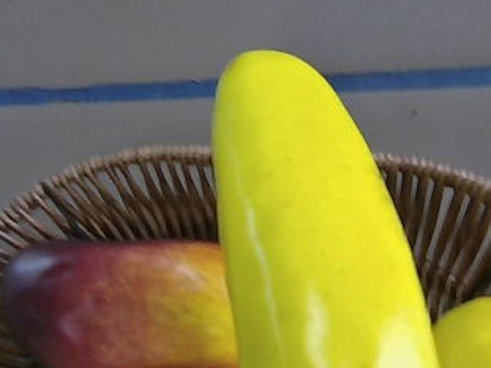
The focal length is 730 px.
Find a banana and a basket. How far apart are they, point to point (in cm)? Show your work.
Banana: pixel (338, 365), depth: about 10.8 cm
Basket: pixel (482, 242), depth: about 30.4 cm
Offset across the image: about 7.5 cm
Depth offset = 30.4 - 10.8 = 19.6 cm
Straight-line distance = sqrt(offset across the image^2 + depth offset^2) = sqrt(7.5^2 + 19.6^2) = 21.0 cm
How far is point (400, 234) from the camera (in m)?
0.129
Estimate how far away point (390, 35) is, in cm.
36.2
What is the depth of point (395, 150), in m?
0.348
